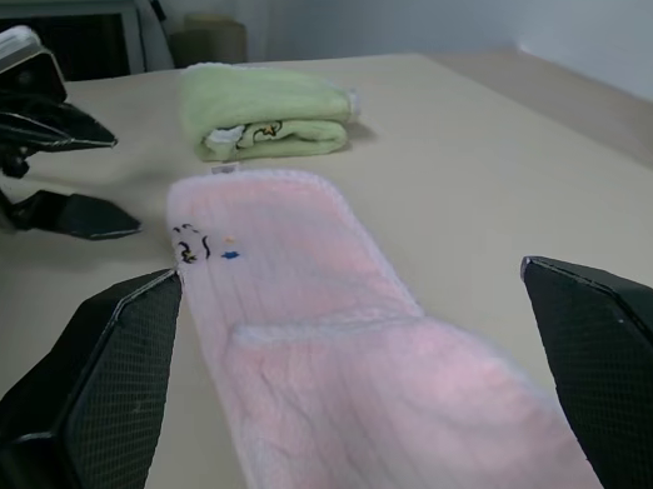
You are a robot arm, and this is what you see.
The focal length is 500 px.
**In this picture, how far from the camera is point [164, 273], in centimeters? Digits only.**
9.4

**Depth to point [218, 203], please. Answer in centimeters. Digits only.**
37.4

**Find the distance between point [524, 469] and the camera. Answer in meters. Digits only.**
0.213

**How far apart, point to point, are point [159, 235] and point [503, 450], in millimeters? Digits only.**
244

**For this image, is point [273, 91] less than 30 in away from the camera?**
Yes

